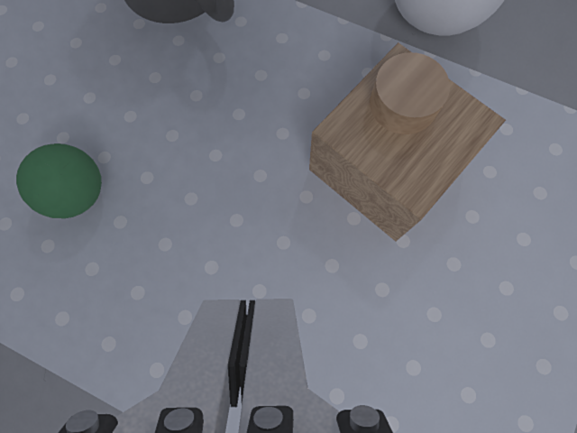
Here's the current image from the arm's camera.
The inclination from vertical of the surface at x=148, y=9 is 2°.
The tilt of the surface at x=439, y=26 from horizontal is 78°.
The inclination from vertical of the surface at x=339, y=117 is 90°.
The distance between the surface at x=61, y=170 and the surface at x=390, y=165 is 15.9 centimeters.
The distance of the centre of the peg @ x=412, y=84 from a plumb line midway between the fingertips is 11.8 centimeters.
